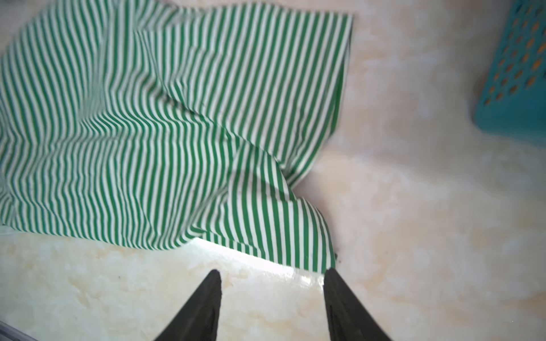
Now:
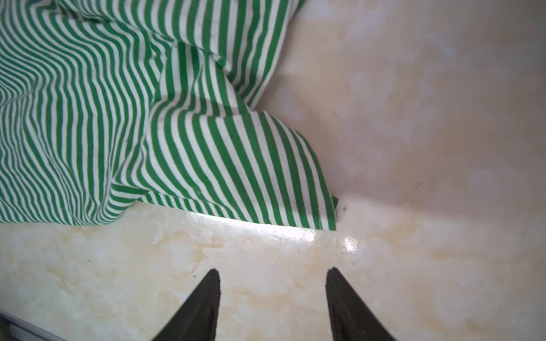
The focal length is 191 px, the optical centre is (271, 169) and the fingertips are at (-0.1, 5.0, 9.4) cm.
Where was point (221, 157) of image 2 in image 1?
[274, 223]
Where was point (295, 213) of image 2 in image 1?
[310, 262]
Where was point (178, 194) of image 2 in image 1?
[235, 239]
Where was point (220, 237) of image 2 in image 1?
[246, 271]
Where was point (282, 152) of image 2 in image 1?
[311, 224]
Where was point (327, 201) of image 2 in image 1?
[331, 256]
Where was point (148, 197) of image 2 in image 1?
[208, 236]
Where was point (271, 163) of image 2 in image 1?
[302, 229]
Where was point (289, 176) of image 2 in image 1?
[312, 239]
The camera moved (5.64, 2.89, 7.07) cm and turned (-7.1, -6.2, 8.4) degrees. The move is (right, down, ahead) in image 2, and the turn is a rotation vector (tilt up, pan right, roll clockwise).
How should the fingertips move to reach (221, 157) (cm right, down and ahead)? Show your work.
Same point in image 1: (274, 223)
Lens distortion: small
Corrected for the turn = (274, 223) rotated by (7.1, 6.2, -8.4) degrees = (300, 196)
Shift in x = 300 - 221 = 79 px
Pixels from centre = 300 - 271 = 29 px
Depth = (focal length * move right - pixels from centre * move ahead) / shift = (191 * 5.64 - 29 * 7.07) / 79 = (1077.24 - 205.03) / 79 = 872.21 / 79 = 11.0 cm
Right of the camera = (x - centre x) * depth / focal length = (221 - 271) * 11.0 / 191 = -2.9 cm
Down from the camera = (y - centre y) * depth / focal length = (157 - 169) * 11.0 / 191 = -0.7 cm
From the fingertips = (right, down, depth) - fingertips = (-2.9, -0.7, 11.0) - (-0.1, 5.0, 9.4) = (-2.8, -5.7, 1.6) cm
Would closing now pinch that exact spot? no
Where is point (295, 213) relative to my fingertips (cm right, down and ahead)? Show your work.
Same point in image 1: (310, 262)
Lens distortion: small
Corrected for the turn = (310, 262) rotated by (7.1, 6.2, -8.4) degrees = (341, 229)
Shift in x = 341 - 295 = 46 px
Pixels from centre = 341 - 271 = 70 px
Depth = (focal length * move right - pixels from centre * move ahead) / shift = (191 * 5.64 - 70 * 7.07) / 46 = (1077.24 - 494.9) / 46 = 582.34 / 46 = 12.7 cm
Right of the camera = (x - centre x) * depth / focal length = (295 - 271) * 12.7 / 191 = 1.6 cm
Down from the camera = (y - centre y) * depth / focal length = (213 - 169) * 12.7 / 191 = 2.9 cm
From the fingertips = (right, down, depth) - fingertips = (1.6, 2.9, 12.7) - (-0.1, 5.0, 9.4) = (1.7, -2.1, 3.3) cm
Would closing now pinch that exact spot? no
